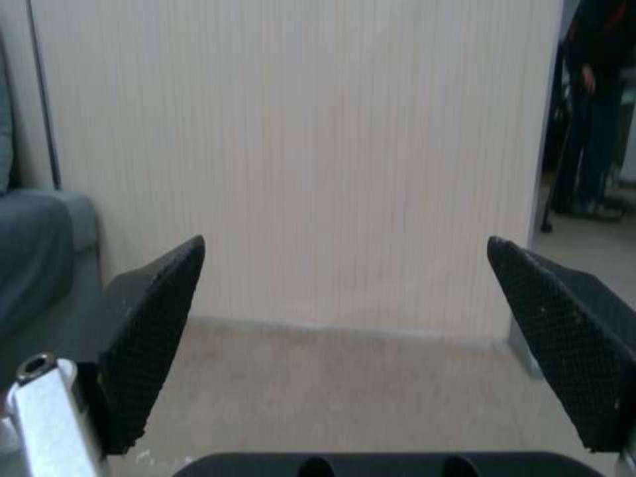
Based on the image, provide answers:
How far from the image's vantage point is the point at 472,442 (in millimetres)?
592

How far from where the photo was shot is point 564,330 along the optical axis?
0.086 m

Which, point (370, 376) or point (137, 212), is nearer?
point (370, 376)

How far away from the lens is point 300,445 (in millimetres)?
597

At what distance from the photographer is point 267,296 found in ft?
3.018

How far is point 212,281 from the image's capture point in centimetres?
93.4

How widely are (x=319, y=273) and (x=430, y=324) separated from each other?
0.320 metres

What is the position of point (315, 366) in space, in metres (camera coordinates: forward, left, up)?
(0.783, 0.005, -0.233)

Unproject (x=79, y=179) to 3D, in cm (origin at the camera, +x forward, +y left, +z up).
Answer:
(91.9, 68.1, 12.6)

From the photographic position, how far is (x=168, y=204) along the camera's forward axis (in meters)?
0.899

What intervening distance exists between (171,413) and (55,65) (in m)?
0.761

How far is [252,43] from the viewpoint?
779mm

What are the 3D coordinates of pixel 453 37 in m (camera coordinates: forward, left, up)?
(0.719, -0.305, 0.338)

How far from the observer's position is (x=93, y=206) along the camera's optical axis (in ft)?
3.046

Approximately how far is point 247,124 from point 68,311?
0.606 meters

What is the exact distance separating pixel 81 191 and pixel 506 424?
1.154 metres

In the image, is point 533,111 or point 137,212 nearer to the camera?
point 533,111

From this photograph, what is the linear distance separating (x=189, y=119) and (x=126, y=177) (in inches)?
9.26

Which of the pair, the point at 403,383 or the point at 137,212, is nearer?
the point at 403,383

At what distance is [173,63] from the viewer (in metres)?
0.814

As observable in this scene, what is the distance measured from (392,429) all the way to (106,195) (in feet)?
2.906
